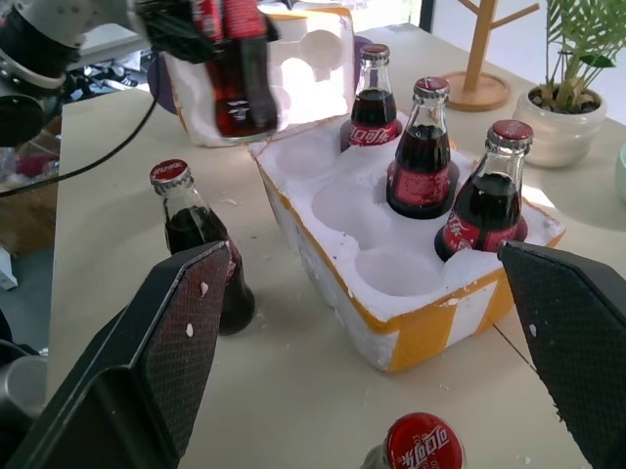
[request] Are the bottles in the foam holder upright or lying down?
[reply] They are standing upright.
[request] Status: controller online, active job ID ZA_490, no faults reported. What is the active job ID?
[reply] ZA_490
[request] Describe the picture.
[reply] A robot workspace shows a table with dark soda bottles, some set in a white foam box with yellow stripes, while another robot arm holds a bottle above it and a potted plant stands behind.
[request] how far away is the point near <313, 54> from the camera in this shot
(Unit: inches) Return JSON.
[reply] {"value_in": 20.2}
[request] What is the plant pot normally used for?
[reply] It is used to hold soil and a growing plant.
